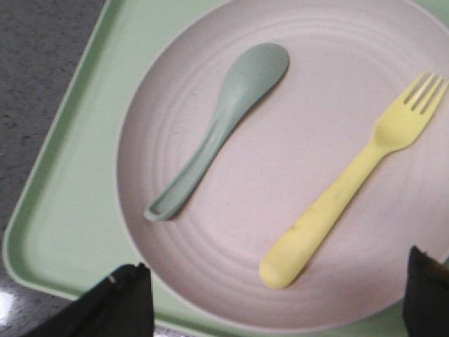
[request] Shift the hand to face the utensil @ 259,68: how much over and up or down? Use cm.
[reply] left by 1.0 cm / up by 4.1 cm
[request] side-to-side offset of the fork @ 408,116 from fingertips
Use cm.
[reply] right by 8.3 cm
[request] The tray @ 66,240 within 30 cm of the fingers' ends?
[reply] yep
[request] In this image, how far are the gripper's fingertips from the plate @ 359,41? Use cm.
[reply] 21.5 cm
[request] Distance from the jaw tips to the utensil @ 259,68 along the approach axis? Use cm.
[reply] 19.2 cm
